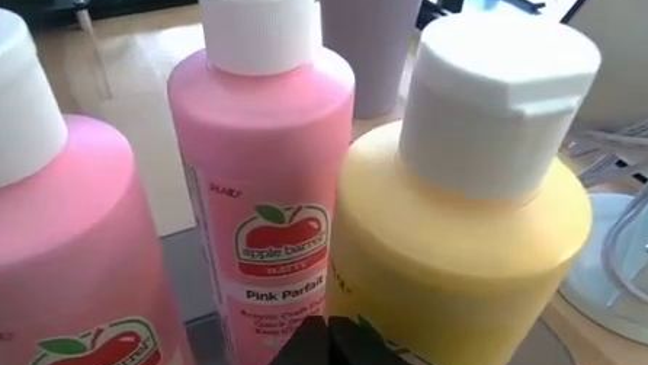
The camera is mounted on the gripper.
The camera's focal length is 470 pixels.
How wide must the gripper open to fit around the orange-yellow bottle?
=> Approximately 4.2 centimeters.
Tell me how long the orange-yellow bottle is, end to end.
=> Approximately 5.9 centimeters.
